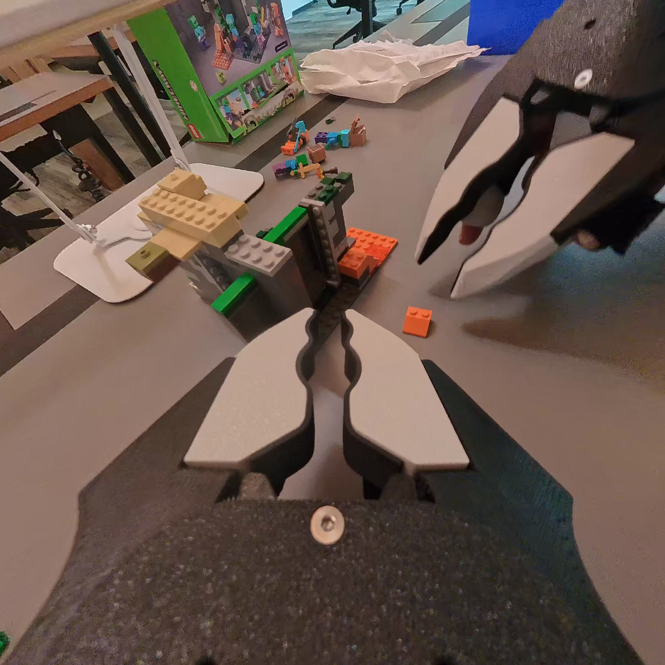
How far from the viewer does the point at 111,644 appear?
37 mm

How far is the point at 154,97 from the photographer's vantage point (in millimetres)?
289

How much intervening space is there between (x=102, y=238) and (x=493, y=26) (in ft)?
2.03

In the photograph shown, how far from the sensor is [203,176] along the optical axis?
374mm

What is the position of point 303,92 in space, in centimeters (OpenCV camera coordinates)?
(-5.1, -42.1, 49.1)

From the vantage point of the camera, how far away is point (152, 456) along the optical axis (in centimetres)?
6.3

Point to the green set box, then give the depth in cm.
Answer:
(223,68), 37.5 cm

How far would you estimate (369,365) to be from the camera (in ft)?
0.30

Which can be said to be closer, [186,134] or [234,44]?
[234,44]

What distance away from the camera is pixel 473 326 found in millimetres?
187

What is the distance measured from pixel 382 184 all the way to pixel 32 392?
1.199 ft

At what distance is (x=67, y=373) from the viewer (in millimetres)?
228

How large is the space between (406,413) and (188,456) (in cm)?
5.4

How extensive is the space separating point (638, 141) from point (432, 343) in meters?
0.12

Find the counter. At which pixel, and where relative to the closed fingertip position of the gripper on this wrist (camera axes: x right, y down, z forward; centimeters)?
(539, 396), offset (11.7, 4.5, 1.2)

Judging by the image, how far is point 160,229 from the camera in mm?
163

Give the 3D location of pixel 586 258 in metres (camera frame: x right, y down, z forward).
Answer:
(0.182, -0.053, 0.199)

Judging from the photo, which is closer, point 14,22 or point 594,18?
point 594,18

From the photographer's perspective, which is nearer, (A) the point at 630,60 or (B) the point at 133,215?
(A) the point at 630,60
